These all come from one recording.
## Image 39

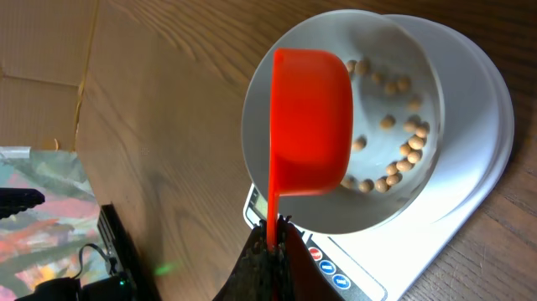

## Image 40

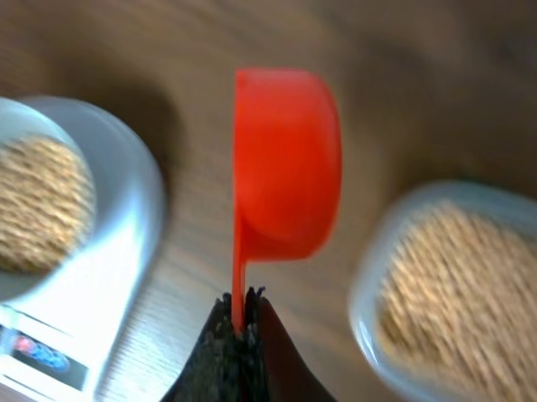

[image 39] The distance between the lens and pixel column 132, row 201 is fifty-three centimetres.
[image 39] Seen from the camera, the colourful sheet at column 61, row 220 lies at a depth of ninety-six centimetres.
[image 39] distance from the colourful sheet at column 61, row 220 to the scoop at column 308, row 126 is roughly one hundred seventeen centimetres
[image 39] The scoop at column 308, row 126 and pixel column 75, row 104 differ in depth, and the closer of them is the scoop at column 308, row 126.
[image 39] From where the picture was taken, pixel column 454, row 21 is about eighteen centimetres away.
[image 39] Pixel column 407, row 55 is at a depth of thirteen centimetres.
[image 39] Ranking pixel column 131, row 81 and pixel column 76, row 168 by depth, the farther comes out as pixel column 76, row 168.
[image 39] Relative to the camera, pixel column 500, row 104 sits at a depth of fourteen centimetres.
